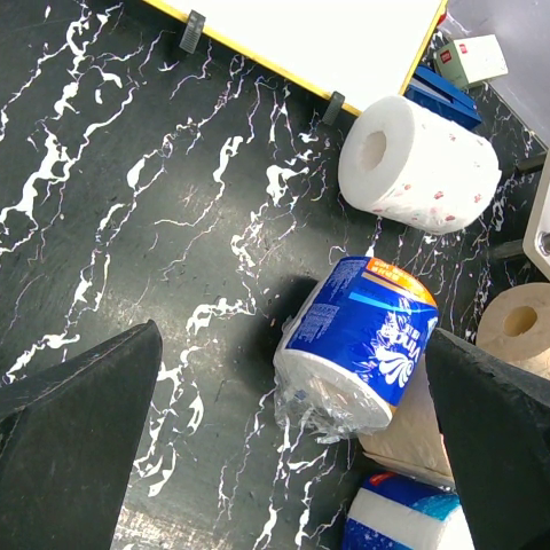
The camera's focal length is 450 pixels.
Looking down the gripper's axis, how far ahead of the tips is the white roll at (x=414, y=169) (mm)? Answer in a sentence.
Looking down the gripper's axis, the fingertips are behind the white roll at (x=414, y=169) by 238 millimetres.

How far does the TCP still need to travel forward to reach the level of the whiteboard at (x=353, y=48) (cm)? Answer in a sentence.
The axial distance from the jaws to the whiteboard at (x=353, y=48) is 35.9 centimetres.

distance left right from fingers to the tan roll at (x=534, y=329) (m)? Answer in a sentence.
With respect to the gripper tips, the lateral displacement of the tan roll at (x=534, y=329) is 0.258 metres to the right.

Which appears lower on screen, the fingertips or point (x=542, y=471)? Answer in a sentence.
Point (x=542, y=471) is lower in the photo.

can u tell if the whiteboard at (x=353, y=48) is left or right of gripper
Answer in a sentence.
To grasp the whiteboard at (x=353, y=48), the jaws have to slide right.

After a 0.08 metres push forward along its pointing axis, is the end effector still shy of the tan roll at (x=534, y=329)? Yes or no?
yes

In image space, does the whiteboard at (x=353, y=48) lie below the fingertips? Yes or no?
No.

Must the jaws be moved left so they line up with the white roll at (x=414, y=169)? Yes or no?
no

